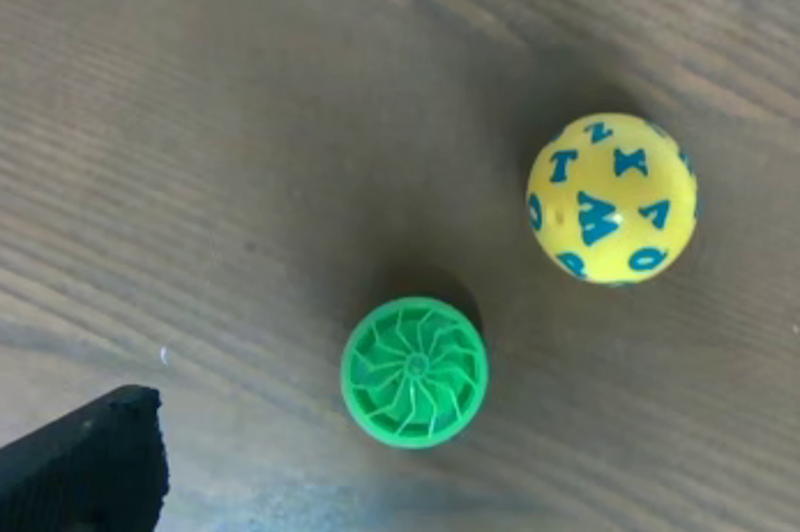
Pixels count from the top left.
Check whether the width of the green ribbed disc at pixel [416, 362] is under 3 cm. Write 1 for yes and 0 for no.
0
